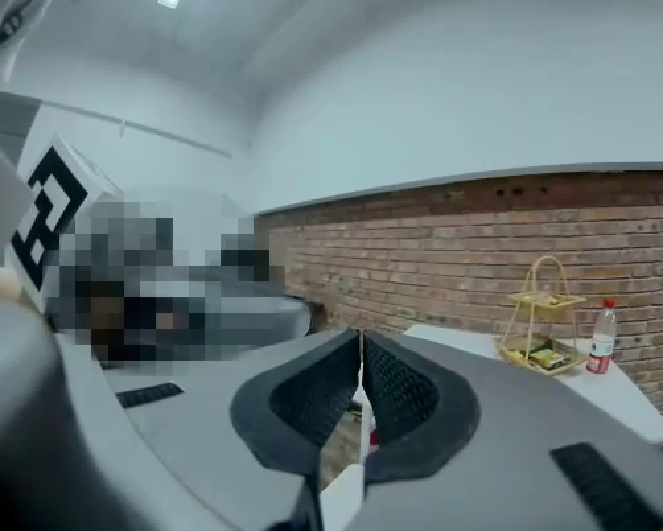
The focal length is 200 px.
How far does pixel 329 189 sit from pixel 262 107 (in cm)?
196.4

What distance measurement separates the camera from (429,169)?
736 millimetres

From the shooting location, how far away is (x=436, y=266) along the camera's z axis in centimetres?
85.9

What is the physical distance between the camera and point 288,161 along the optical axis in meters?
1.515

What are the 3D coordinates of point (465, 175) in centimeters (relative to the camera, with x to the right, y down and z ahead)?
(53.5, -35.5, 63.9)

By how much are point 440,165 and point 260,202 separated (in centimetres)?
163.4

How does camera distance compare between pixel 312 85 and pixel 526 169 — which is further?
pixel 312 85

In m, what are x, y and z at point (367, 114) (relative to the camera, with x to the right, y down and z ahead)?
(0.190, -0.875, 0.948)

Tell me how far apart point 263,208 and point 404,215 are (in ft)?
4.425

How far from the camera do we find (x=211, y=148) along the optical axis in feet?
6.375

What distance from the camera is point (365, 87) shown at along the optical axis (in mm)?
951

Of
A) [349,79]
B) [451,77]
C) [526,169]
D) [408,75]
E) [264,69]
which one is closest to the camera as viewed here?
[526,169]

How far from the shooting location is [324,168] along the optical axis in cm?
121.0

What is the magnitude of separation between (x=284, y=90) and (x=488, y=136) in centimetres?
212.3

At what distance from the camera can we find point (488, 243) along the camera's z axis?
68.8cm

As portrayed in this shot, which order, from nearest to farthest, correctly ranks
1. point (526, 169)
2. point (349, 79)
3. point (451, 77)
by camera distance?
point (526, 169) < point (451, 77) < point (349, 79)

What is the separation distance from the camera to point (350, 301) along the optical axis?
1233 mm

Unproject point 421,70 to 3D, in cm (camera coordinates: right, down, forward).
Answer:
(44.8, -101.6, 68.3)

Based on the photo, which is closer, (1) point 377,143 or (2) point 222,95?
(1) point 377,143

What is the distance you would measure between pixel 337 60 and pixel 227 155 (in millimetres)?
1609

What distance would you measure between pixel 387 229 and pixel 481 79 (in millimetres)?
885

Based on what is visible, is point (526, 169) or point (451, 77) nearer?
point (526, 169)

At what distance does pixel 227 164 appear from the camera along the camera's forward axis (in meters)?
2.070
